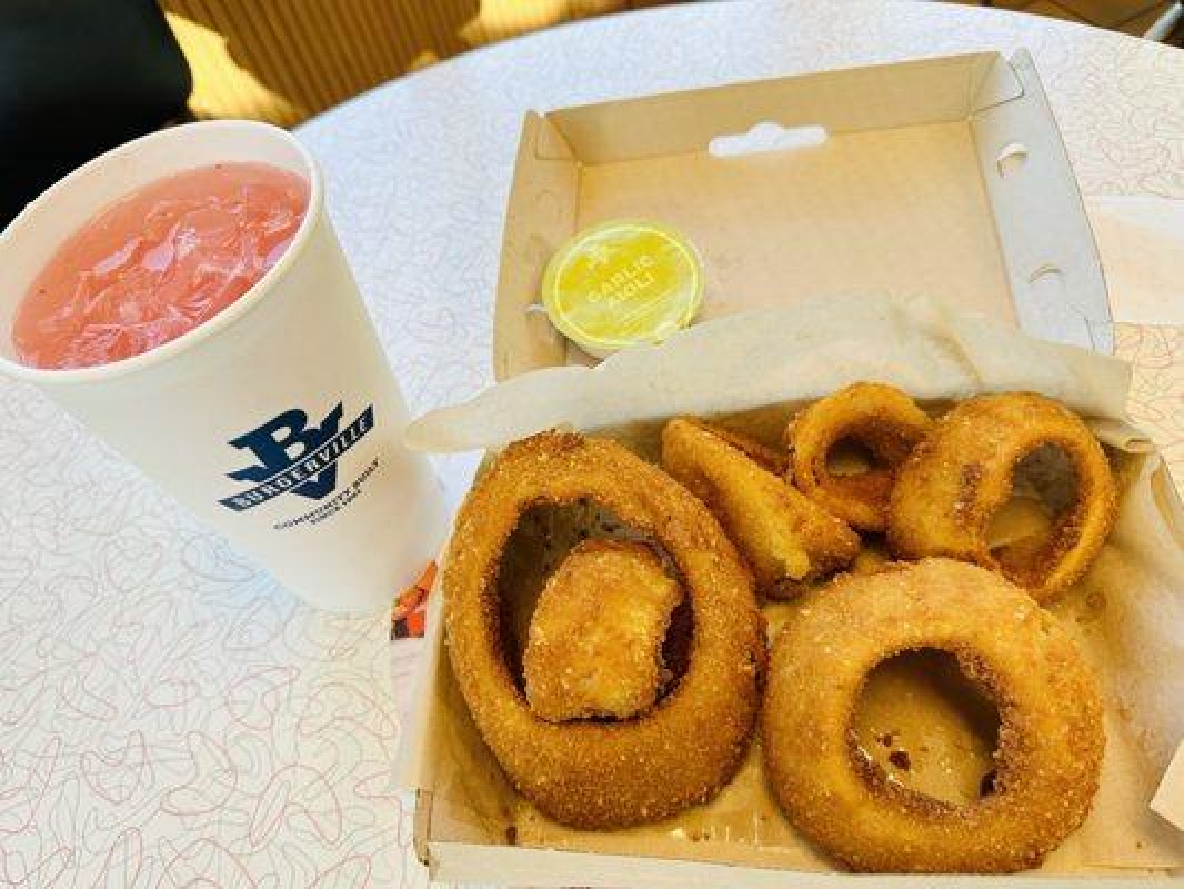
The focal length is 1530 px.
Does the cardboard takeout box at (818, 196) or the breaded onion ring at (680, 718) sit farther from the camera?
The cardboard takeout box
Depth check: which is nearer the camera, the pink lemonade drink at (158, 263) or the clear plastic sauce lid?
The pink lemonade drink
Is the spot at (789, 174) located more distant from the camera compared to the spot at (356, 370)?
Yes
